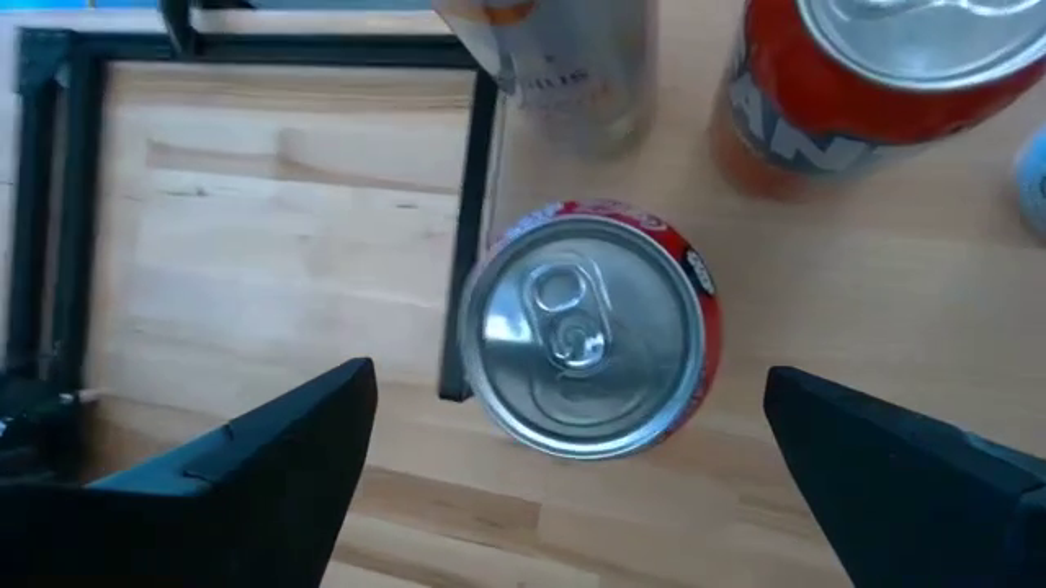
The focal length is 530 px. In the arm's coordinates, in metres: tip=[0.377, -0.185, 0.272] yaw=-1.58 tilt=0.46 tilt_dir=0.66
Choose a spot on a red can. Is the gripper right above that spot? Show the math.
Red can: at (590, 347)
Where the gripper would land: (591, 379)
Gap right in the image ≈ 0.000 m
Gap up in the image ≈ 0.007 m
Image right, in the arm's axes = (cos(yaw), sin(yaw)) = (cos(-1.58), sin(-1.58)) = (-0.009, -1.000)
Image up, in the arm's axes = (-sin(yaw), cos(yaw)) = (1.000, -0.009)
Move = gap right × image right + gap up × image up = 0.000 × (-0.009, -1.000) + 0.007 × (1.000, -0.009) = (0.007, 0.000) m
Target = tip + move = (0.377, -0.185) + (0.007, 0.000) = (0.384, -0.185) m
Distance to move = √(0.007² + 0.000²) = 0.007 m
Lined up (within 0.02 m)? 0.007 < 0.02, so yes
